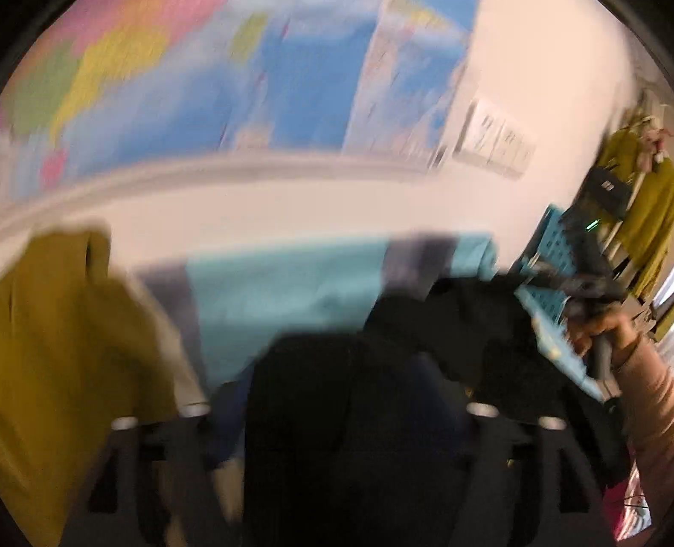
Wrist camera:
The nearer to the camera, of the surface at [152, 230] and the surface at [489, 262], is the surface at [152, 230].
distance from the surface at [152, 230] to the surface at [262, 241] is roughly 112 mm
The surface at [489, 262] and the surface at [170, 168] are 528 mm apart.
